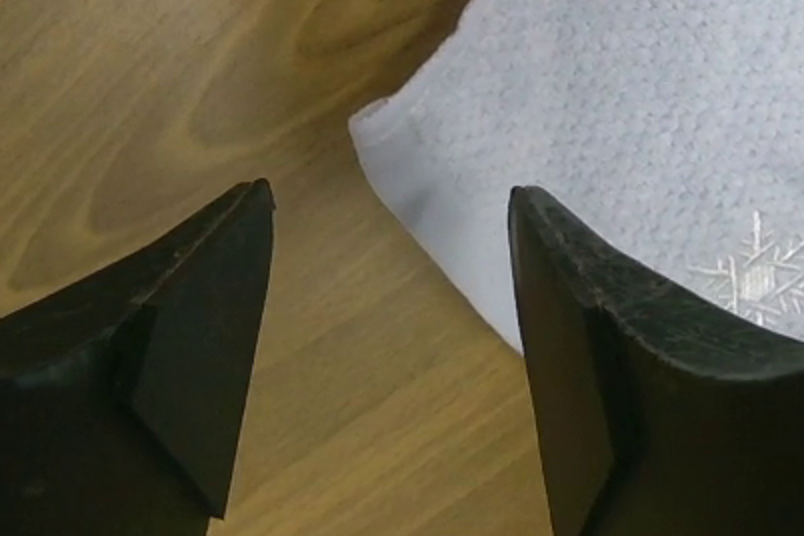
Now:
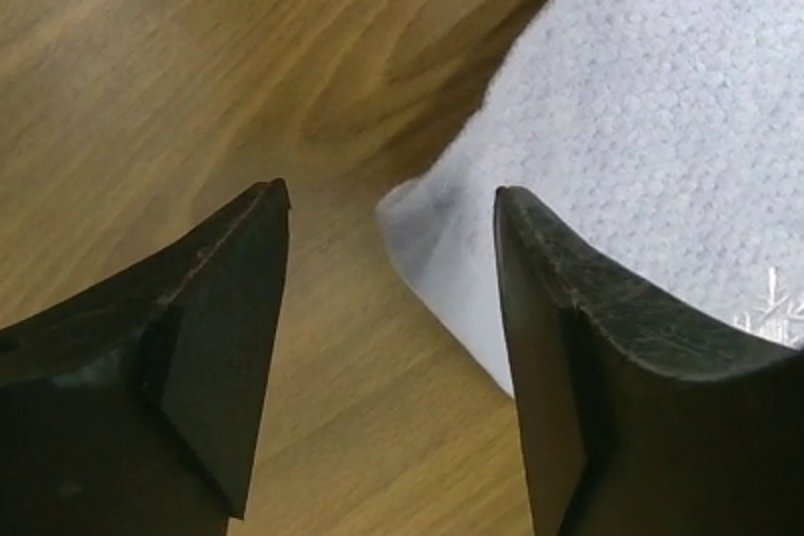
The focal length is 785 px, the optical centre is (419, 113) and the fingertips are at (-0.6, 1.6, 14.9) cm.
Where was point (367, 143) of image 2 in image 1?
[356, 57]
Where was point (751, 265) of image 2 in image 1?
[734, 207]
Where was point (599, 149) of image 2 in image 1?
[579, 85]
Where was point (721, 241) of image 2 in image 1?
[703, 182]
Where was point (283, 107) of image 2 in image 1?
[278, 20]
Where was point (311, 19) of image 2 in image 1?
out of view
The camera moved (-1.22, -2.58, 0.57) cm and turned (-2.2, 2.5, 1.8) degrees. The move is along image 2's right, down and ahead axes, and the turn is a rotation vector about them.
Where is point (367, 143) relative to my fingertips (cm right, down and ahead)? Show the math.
In image 1: (356, 57)
Lens distortion: small
Corrected for the turn = (356, 57) rotated by (2.2, -2.5, -1.8) degrees = (319, 29)
Parallax in y = 29 - 143 = -114 px
Pixels from centre = 29 - 113 = -84 px
Depth = (focal length * move down - pixels from centre * move ahead) / parallax = (785 * (-2.58) - (-84) * 0.57) / (-114) = (-2025.3 - (-47.88)) / (-114) = -1977.42 / (-114) = 17.3 cm
Right of the camera = (x - centre x) * depth / focal length = (367 - 419) * 17.3 / 785 = -1.1 cm
Down from the camera = (y - centre y) * depth / focal length = (143 - 113) * 17.3 / 785 = 0.7 cm
Offset = (right, down, depth) - fingertips = (-1.1, 0.7, 17.3) - (-0.6, 1.6, 14.9) = (-0.5, -0.9, 2.4) cm
Would the fingertips close on that exact spot? no
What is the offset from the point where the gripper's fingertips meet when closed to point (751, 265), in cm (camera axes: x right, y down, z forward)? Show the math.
In image 1: (734, 207)
Lens distortion: small
Corrected for the turn = (734, 207) rotated by (2.2, -2.5, -1.8) degrees = (696, 166)
Parallax in y = 166 - 265 = -99 px
Pixels from centre = 166 - 113 = 53 px
Depth = (focal length * move down - pixels from centre * move ahead) / parallax = (785 * (-2.58) - 53 * 0.57) / (-99) = (-2025.3 - 30.21) / (-99) = -2055.51 / (-99) = 20.8 cm
Right of the camera = (x - centre x) * depth / focal length = (751 - 419) * 20.8 / 785 = 8.8 cm
Down from the camera = (y - centre y) * depth / focal length = (265 - 113) * 20.8 / 785 = 4.0 cm
Offset = (right, down, depth) - fingertips = (8.8, 4.0, 20.8) - (-0.6, 1.6, 14.9) = (9.4, 2.4, 5.9) cm
Would the fingertips close on that exact spot? no
